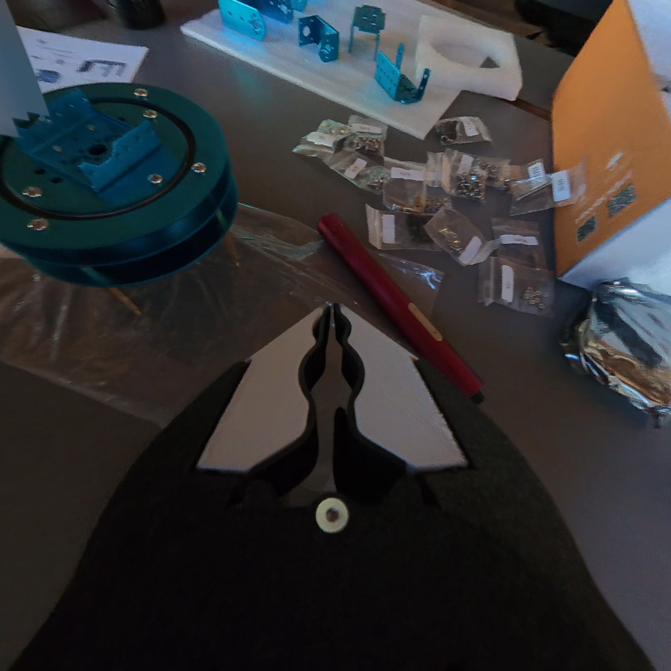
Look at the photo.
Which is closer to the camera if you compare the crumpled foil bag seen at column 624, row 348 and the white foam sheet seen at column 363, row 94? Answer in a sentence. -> In the depth comparison of the crumpled foil bag seen at column 624, row 348 and the white foam sheet seen at column 363, row 94, the closer one is the crumpled foil bag.
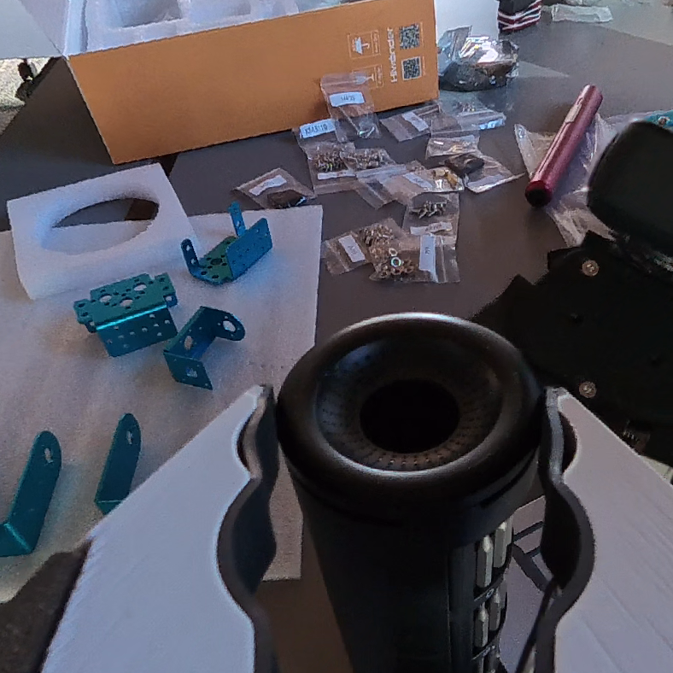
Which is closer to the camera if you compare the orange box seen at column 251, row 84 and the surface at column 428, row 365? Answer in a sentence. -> In the depth comparison of the orange box seen at column 251, row 84 and the surface at column 428, row 365, the closer one is the surface at column 428, row 365.
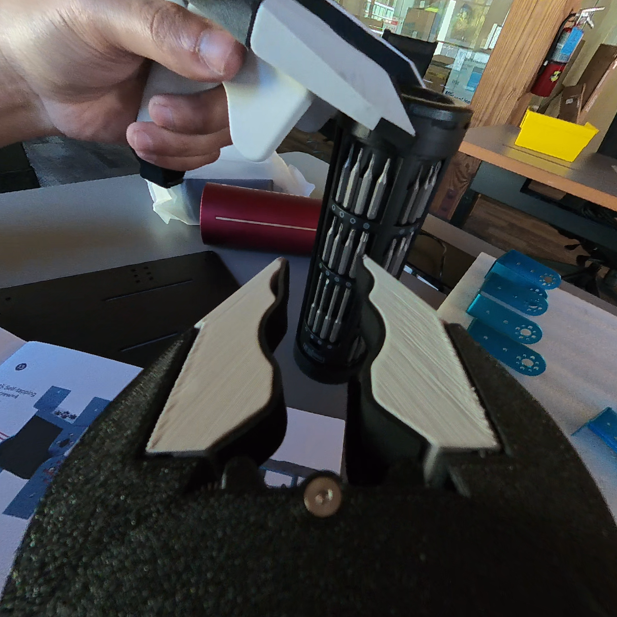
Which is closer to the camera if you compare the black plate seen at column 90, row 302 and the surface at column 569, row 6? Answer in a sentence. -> In the depth comparison of the black plate seen at column 90, row 302 and the surface at column 569, row 6, the closer one is the black plate seen at column 90, row 302.
